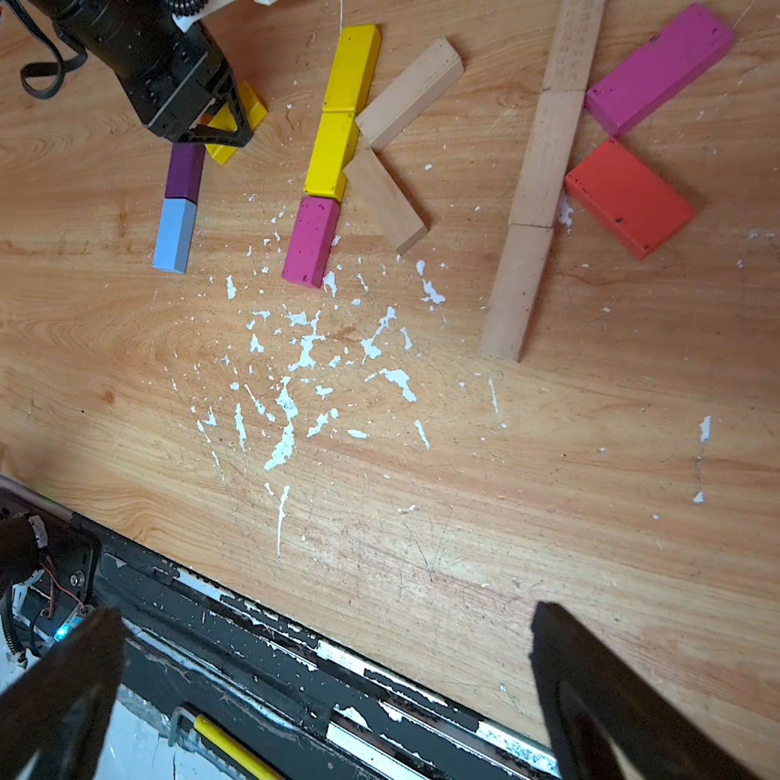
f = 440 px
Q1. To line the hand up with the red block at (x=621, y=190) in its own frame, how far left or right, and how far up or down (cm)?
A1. Go 15.9cm right and 6.8cm up.

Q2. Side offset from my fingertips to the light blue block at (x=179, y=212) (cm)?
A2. Estimate: 14.0cm left.

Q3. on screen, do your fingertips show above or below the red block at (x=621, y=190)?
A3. In the picture, the fingertips are below the red block at (x=621, y=190).

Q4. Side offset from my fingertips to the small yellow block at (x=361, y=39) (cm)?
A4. Estimate: 2.0cm right.

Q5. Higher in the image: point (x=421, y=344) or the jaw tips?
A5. Point (x=421, y=344) is higher in the image.

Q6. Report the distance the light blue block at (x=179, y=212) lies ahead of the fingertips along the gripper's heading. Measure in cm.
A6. Something like 35.6cm.

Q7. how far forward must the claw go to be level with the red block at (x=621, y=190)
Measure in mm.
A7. 198mm along the approach axis.

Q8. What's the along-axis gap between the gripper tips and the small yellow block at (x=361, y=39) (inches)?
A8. 13.2in forward.

